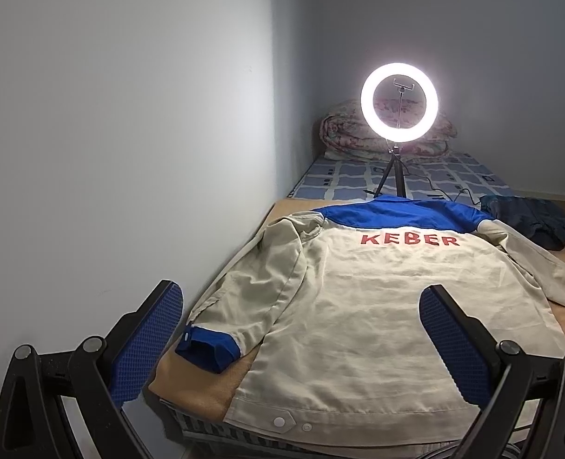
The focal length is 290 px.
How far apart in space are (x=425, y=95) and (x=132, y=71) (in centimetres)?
82.8

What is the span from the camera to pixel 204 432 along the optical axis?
38.8cm

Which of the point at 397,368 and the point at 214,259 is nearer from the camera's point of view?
the point at 397,368

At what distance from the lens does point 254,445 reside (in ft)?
1.222

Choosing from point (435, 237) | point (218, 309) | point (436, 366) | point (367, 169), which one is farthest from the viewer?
point (367, 169)

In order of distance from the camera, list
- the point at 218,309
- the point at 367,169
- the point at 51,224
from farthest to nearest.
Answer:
the point at 367,169 → the point at 218,309 → the point at 51,224

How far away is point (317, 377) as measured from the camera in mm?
373

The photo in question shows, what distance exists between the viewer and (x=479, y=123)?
4.748 ft

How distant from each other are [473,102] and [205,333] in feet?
6.240

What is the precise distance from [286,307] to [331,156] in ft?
3.649

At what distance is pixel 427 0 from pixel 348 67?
71.5cm

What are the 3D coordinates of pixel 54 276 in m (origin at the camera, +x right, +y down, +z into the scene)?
(-0.252, 0.058, 0.242)

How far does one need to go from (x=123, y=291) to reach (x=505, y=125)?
2.127m

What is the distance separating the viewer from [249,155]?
722mm

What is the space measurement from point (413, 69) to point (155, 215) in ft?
2.714

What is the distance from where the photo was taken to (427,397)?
0.301 meters

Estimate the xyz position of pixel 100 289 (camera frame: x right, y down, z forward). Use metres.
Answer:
(-0.233, 0.082, 0.312)

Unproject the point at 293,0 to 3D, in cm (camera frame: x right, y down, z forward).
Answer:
(3.4, -91.3, 89.1)

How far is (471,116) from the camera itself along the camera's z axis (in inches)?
56.98

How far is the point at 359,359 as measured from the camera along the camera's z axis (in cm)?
38.5

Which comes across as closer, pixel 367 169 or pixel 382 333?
pixel 382 333

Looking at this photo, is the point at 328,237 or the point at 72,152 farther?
the point at 328,237

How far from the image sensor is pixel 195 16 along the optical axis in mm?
389
